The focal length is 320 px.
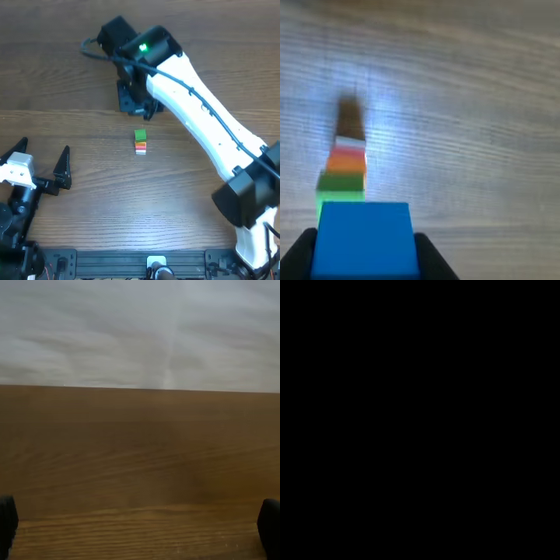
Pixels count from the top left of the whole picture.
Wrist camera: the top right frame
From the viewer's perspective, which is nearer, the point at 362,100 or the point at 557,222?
the point at 362,100

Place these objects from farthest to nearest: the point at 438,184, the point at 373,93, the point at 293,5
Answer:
the point at 438,184 → the point at 373,93 → the point at 293,5

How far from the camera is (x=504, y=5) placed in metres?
0.251

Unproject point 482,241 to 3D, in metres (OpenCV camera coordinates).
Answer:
(0.058, 0.099, 0.323)

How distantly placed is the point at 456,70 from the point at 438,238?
0.520 feet

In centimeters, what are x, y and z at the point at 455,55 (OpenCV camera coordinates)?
(2.6, -6.4, 25.7)

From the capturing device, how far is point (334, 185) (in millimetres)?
178

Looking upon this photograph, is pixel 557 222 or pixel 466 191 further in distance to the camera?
pixel 557 222

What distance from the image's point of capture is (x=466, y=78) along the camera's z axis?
10.43 inches

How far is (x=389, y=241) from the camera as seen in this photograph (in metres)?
0.082

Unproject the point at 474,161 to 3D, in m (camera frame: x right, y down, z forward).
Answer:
(0.045, 0.019, 0.292)

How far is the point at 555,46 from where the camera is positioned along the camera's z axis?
27.0 cm

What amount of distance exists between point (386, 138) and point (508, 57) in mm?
114

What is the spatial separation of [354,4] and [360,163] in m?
0.117

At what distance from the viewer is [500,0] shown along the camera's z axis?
0.249 m

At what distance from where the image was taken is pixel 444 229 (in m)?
0.312

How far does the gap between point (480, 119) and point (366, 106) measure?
0.310ft

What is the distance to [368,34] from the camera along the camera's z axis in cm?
24.0

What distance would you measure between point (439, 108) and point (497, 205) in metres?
0.110

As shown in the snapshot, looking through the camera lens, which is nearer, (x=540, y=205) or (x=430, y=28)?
(x=430, y=28)

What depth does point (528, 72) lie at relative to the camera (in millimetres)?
272

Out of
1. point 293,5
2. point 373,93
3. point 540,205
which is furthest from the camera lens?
point 540,205

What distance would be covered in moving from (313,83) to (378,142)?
7.2 centimetres
